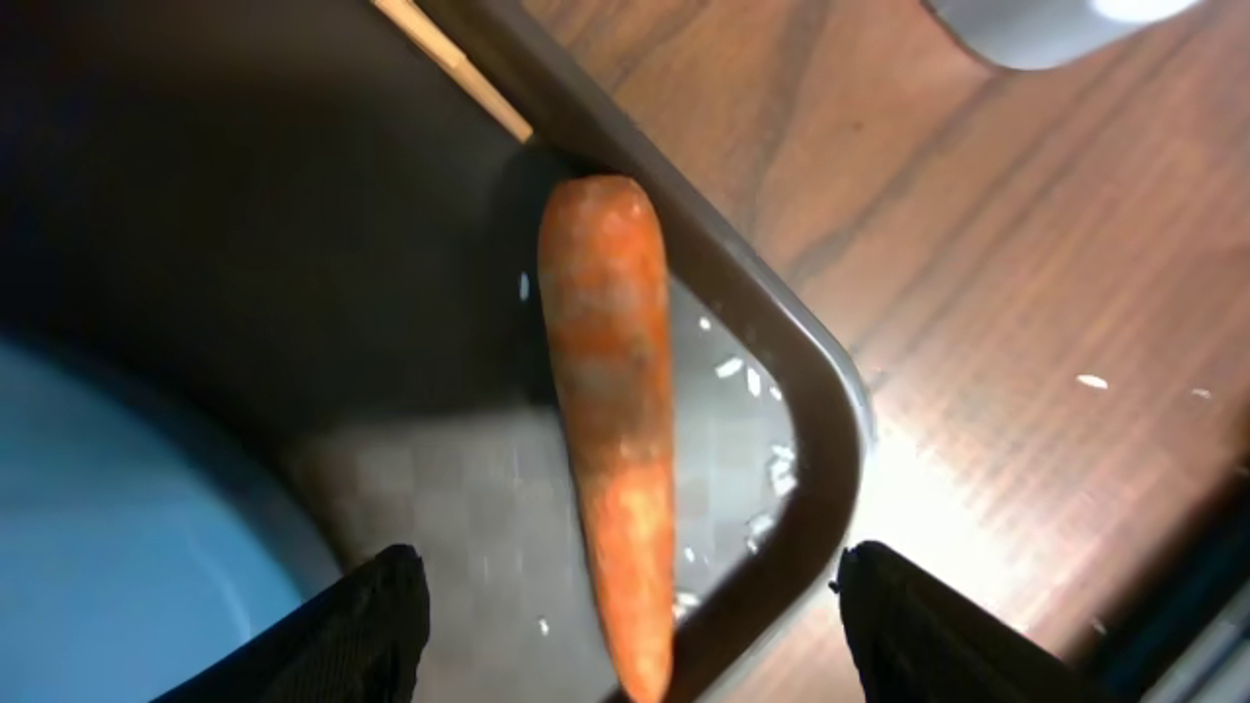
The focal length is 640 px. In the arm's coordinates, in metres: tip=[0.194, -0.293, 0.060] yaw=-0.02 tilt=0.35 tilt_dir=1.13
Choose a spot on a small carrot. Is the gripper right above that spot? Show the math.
Small carrot: pixel (610, 430)
Spot straight below the gripper: (596, 483)
Offset right in the image ≈ 0.003 m
Offset up in the image ≈ 0.012 m
Image right, in the arm's axes = (cos(yaw), sin(yaw)) = (cos(-0.02), sin(-0.02)) = (1.000, -0.020)
Image up, in the arm's axes = (-sin(yaw), cos(yaw)) = (0.020, 1.000)
Move = offset right * image right + offset up * image up = 0.003 * (1.000, -0.020) + 0.012 * (0.020, 1.000) = (0.003, 0.012) m
Target = tip + move = (0.194, -0.293) + (0.003, 0.012) = (0.197, -0.281) m
Length of the move = sqrt(0.003^2 + 0.012^2) = 0.012 m
Lined up (within 0.02 m)? 0.012 < 0.02, so yes
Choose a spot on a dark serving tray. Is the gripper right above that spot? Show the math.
Dark serving tray: pixel (831, 399)
Spot straight below the gripper: (596, 483)
Offset right in the image ≈ 0.058 m
Offset up in the image ≈ 0.015 m
Image right, in the arm's axes = (cos(yaw), sin(yaw)) = (cos(-0.02), sin(-0.02)) = (1.000, -0.020)
Image up, in the arm's axes = (-sin(yaw), cos(yaw)) = (0.020, 1.000)
Move = offset right * image right + offset up * image up = 0.058 * (1.000, -0.020) + 0.015 * (0.020, 1.000) = (0.058, 0.014) m
Target = tip + move = (0.194, -0.293) + (0.058, 0.014) = (0.252, -0.279) m
Length of the move = sqrt(0.058^2 + 0.014^2) = 0.060 m
Lined up (within 0.02 m)? 0.060 >= 0.02, so no
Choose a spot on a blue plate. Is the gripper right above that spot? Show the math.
Blue plate: pixel (118, 547)
Spot straight below the gripper: (596, 483)
Offset right in the image ≈ -0.107 m
Offset up in the image ≈ -0.018 m
Image right, in the arm's axes = (cos(yaw), sin(yaw)) = (cos(-0.02), sin(-0.02)) = (1.000, -0.020)
Image up, in the arm's axes = (-sin(yaw), cos(yaw)) = (0.020, 1.000)
Move = offset right * image right + offset up * image up = -0.107 * (1.000, -0.020) + (-0.018) * (0.020, 1.000) = (-0.107, -0.016) m
Target = tip + move = (0.194, -0.293) + (-0.107, -0.016) = (0.087, -0.309) m
Length of the move = sqrt((-0.107)^2 + (-0.016)^2) = 0.108 m
Lined up (within 0.02 m)? 0.108 >= 0.02, so no
